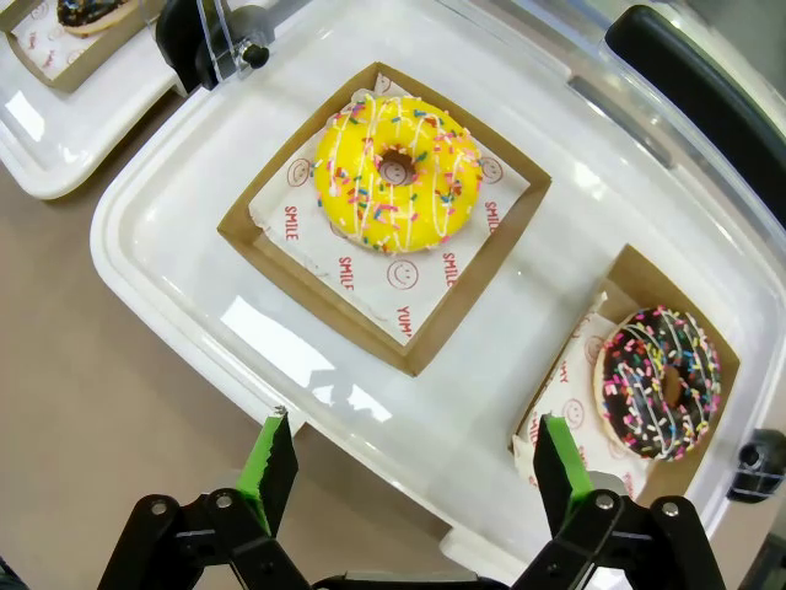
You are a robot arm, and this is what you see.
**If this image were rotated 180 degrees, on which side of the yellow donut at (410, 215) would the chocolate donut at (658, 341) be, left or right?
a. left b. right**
a.

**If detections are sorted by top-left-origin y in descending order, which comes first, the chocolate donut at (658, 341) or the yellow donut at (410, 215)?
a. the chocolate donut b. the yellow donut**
a.

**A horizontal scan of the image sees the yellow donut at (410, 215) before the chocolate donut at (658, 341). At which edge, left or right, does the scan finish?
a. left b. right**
b.

